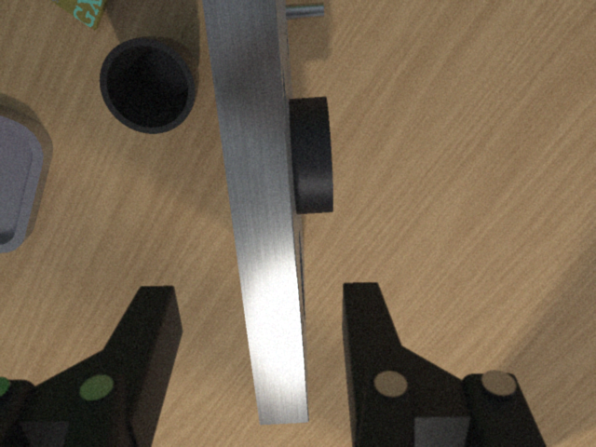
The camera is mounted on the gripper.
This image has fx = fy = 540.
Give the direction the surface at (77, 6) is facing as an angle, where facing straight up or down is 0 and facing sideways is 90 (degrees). 20
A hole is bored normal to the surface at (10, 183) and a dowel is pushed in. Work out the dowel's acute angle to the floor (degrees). 90
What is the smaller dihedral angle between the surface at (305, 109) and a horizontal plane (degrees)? 69
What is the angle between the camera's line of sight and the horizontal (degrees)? 64
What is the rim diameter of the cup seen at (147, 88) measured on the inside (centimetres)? 4.2
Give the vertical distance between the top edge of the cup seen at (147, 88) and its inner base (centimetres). 4.8
